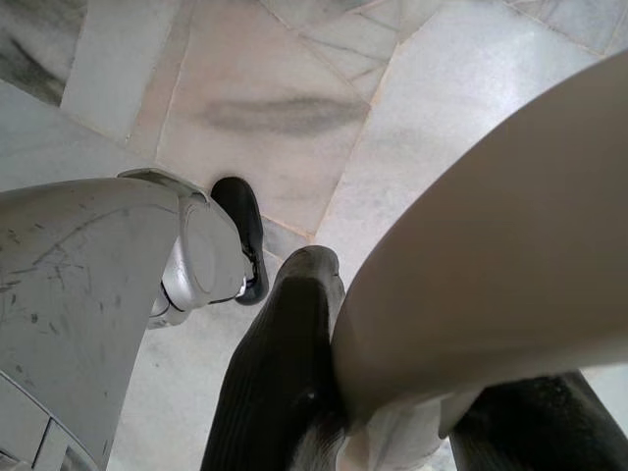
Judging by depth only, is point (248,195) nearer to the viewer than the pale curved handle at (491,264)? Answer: No.
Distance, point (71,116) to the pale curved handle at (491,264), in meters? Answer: 0.695 m.
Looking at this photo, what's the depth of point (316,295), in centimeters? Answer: 7.4 cm.
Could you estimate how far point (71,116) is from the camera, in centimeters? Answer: 60.3 cm.
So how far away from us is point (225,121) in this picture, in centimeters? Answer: 61.1 cm.
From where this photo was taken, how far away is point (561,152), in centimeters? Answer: 6.1 cm.
